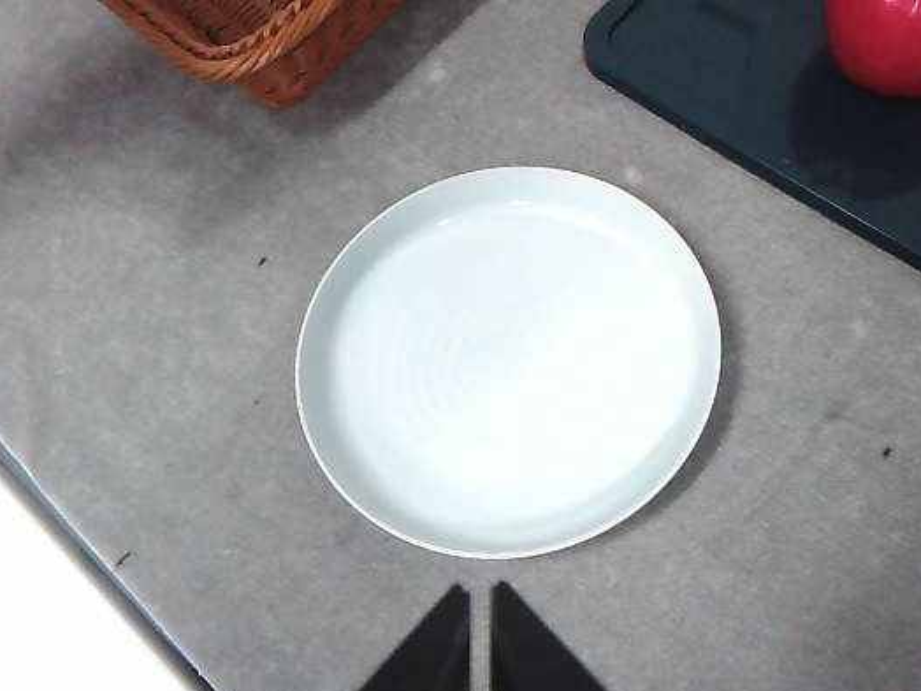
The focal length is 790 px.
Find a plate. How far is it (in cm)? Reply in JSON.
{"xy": [507, 359], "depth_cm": 35.8}
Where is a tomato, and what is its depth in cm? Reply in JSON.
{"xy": [920, 37], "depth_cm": 31.8}
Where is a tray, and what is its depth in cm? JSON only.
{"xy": [884, 159], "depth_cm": 35.7}
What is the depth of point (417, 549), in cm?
33.9
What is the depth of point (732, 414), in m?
0.335
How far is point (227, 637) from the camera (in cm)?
34.1
